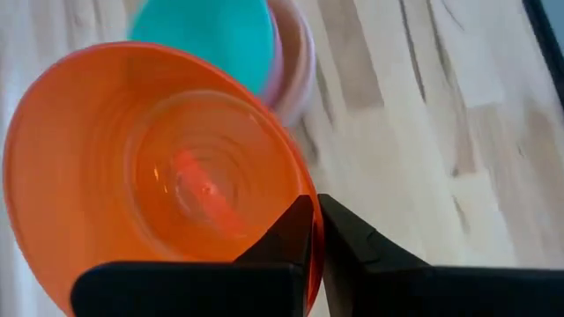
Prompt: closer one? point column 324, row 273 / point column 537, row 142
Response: point column 324, row 273

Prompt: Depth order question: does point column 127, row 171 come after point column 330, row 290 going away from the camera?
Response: yes

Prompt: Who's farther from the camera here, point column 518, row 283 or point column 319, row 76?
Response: point column 319, row 76

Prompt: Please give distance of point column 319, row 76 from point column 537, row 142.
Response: roughly 10.0 inches

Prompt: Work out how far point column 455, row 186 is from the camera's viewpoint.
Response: roughly 12.5 inches

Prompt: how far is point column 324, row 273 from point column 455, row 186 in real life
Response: roughly 11.5 inches

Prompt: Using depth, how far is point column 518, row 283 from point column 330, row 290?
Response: roughly 2.2 inches

